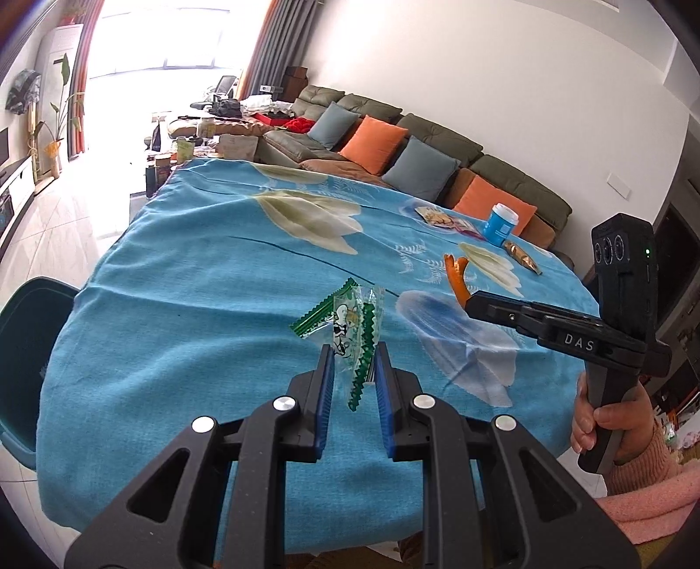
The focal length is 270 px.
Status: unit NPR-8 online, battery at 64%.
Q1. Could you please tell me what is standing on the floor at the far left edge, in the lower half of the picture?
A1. It is a dark teal plastic bin or tub.

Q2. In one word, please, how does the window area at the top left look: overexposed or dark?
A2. Overexposed

Q3. Judging by depth only, is the sofa at pixel (442,137) nearer to the viewer than the blue flowered tablecloth at pixel (197,307)? Return a boolean.
A3. False

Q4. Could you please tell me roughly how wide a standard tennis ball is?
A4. A standard tennis ball is about 6.7 centimetres in diameter.

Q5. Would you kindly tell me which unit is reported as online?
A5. NPR-8

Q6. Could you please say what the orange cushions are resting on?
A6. The sofa

